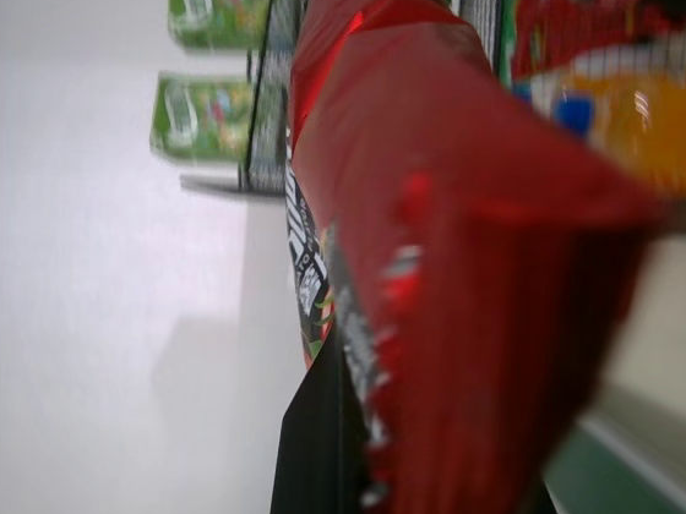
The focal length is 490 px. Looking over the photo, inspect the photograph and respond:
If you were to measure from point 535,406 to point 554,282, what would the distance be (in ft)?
0.062

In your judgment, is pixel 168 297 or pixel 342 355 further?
pixel 168 297

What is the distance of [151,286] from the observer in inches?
23.45

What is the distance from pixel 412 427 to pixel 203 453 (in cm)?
60.4

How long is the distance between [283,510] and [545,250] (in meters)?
0.052

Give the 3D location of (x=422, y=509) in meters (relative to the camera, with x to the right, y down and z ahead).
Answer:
(0.010, 0.032, 0.060)

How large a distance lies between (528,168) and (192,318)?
0.563 m

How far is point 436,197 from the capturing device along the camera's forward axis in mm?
78

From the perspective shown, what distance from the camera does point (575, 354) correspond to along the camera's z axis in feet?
0.243

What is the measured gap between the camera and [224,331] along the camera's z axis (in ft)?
1.951

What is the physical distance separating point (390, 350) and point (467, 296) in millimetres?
14

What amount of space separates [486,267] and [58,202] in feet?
2.115

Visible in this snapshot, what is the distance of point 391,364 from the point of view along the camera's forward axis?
69 millimetres

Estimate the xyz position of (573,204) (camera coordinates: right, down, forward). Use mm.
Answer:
(40, -9, 84)

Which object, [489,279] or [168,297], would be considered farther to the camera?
[168,297]

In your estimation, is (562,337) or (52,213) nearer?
(562,337)

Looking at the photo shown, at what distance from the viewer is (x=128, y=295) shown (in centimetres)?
59.6

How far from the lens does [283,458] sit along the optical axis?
65mm

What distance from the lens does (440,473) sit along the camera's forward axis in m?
0.061

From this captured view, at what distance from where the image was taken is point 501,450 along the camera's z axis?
0.061m

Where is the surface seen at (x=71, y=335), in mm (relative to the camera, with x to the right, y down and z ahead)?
(-340, 99, 596)
